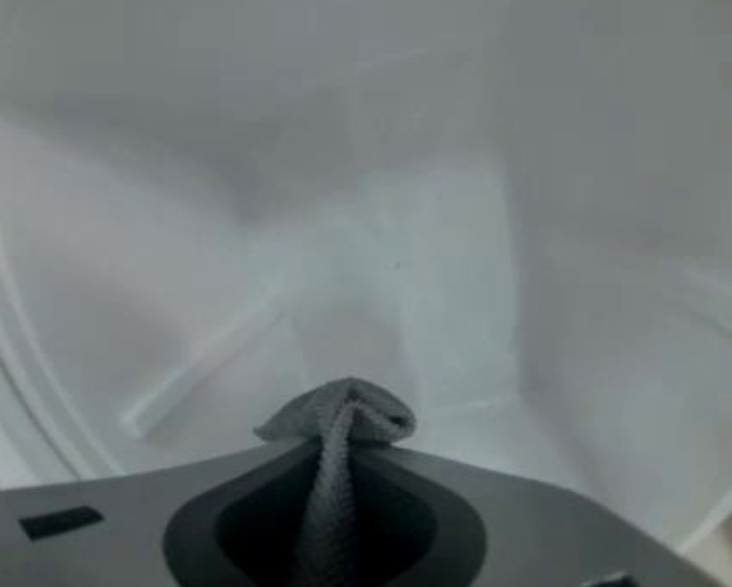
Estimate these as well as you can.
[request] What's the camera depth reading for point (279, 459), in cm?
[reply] around 7.3cm
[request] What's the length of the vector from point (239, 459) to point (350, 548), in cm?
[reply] around 5.6cm
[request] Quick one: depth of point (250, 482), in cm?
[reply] around 5.8cm
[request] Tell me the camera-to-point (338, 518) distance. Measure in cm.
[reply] around 7.6cm
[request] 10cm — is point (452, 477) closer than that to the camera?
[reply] yep
